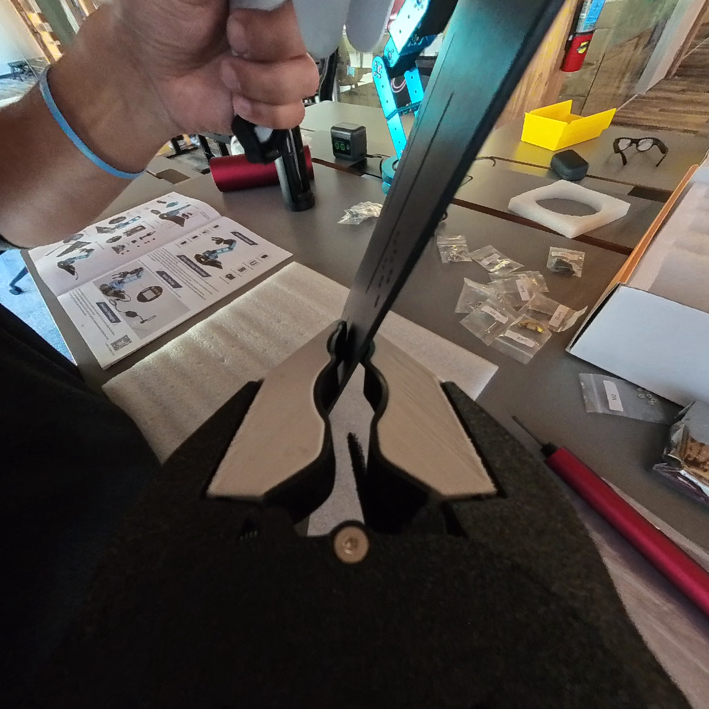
[request] Which object, point (405,70) or point (97,142), has more distance to the camera?
[reply] point (405,70)
[request] Give me the depth of point (585,225).
[reply] ~0.420 metres
[request] Which one is deeper in the image, point (265,515) or point (22,245)?
[reply] point (22,245)
[request] I'd like the distance from the camera to point (19,227).
[reply] ~0.244 metres
[request] How much is the distance from point (19,227) to point (97,142)?
[reply] ~0.112 metres
[request] What's the z-distance of point (615,171) from the camera?
[reply] ~1.102 metres
[request] Point (405,70) is how far from point (585,225)?
[reply] ~0.329 metres
